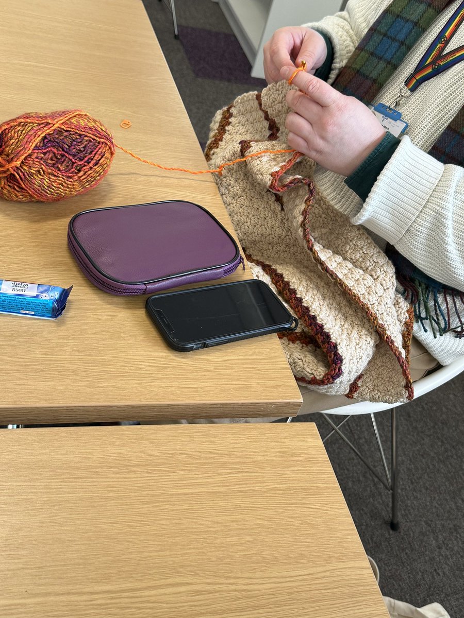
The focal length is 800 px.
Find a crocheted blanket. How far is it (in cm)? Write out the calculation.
Location: (312, 257)
Edge pixels: (230, 106), (388, 400)
Apparent span = √((388 − 230)² + (400 − 106)²) = 334 px
Physical span ≈ 42.0 cm
Depth = focal length × physical span / apparent span = 800 × 42.0 / 334 = 100.6 cm
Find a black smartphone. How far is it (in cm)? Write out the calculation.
Location: (217, 314)
Edge pixels: (152, 319), (287, 309)
Apparent span = √((287 − 152)² + (319 − 309)²) = 135 px
Physical span ≈ 14.1 cm
Depth = focal length × physical span / apparent span = 800 × 14.1 / 135 = 83.6 cm
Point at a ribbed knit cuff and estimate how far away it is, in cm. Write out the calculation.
Location: (399, 191)
Edge pixels: (375, 232), (424, 152)
Apparent span = √((424 − 375)² + (232 − 152)²) = 94 px
Physical span ≈ 11.2 cm
Depth = focal length × physical span / apparent span = 800 × 11.2 / 94 = 95.3 cm
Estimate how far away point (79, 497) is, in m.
0.691
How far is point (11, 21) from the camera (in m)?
1.111
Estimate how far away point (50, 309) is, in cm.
77.1
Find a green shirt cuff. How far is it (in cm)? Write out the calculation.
Location: (372, 167)
Edge pixels: (354, 192), (394, 136)
Apparent span = √((394 − 354)² + (192 − 136)²) = 69 px
Physical span ≈ 8.3 cm
Depth = focal length × physical span / apparent span = 800 × 8.3 / 69 = 96.2 cm
